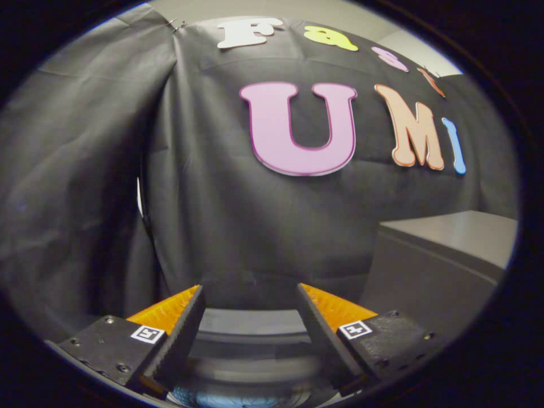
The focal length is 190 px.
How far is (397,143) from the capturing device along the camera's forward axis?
384 millimetres

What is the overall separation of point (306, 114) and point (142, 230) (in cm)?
50.8

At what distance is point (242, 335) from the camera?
22.9 cm

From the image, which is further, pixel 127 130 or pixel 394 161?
pixel 394 161

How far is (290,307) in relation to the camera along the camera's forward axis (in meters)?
0.448

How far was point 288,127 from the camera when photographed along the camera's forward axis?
0.381 m

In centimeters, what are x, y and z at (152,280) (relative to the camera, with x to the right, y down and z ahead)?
(-31.1, 23.0, 37.5)

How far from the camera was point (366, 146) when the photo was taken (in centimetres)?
39.2

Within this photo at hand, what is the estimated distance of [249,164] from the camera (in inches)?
15.47

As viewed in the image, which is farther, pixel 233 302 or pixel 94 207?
pixel 233 302

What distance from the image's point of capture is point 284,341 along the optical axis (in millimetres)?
220

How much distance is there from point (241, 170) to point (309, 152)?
0.512 feet

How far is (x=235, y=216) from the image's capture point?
405 mm

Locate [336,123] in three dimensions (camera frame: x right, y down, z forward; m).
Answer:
(0.154, -0.214, 0.379)

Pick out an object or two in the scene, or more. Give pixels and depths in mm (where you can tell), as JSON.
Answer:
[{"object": "small square marker", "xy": [147, 334]}, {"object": "washing machine", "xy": [248, 340], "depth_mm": 218}, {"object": "grey box-like cabinet", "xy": [429, 267]}]

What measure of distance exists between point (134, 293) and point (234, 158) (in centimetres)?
44.6

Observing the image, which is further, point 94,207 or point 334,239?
point 334,239

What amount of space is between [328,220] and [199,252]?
31.7 centimetres
